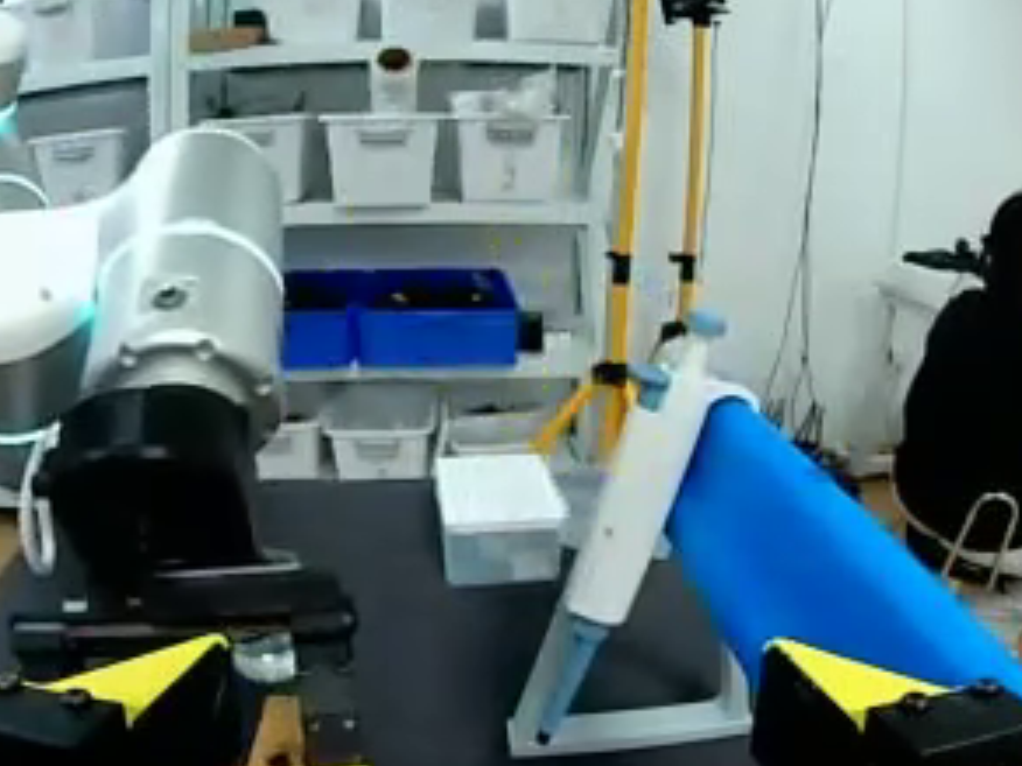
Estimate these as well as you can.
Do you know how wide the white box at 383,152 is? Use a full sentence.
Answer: From the image, the width of the white box at 383,152 is estimated at 0.25 m.
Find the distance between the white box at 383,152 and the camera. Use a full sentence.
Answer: In this image, the depth of the white box at 383,152 is roughly 1.70 m.
